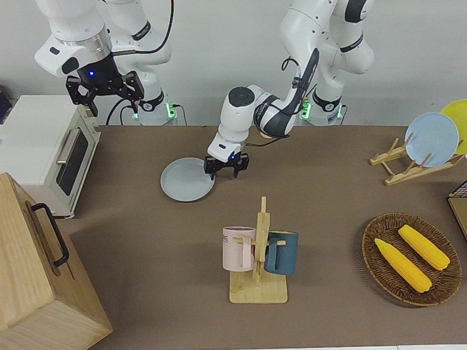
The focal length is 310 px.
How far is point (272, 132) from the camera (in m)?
0.86
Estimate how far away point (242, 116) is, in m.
0.81
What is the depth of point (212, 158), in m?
0.98
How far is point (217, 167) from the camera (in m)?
1.00
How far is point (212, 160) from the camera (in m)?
0.98
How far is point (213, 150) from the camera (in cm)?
87.9
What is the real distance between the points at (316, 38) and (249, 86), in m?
0.22
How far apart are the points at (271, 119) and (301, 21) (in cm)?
25.9
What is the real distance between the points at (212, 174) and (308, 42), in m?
0.49
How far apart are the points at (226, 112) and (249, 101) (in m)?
0.07
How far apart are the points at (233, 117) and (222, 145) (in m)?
0.10
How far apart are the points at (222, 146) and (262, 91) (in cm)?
19.4
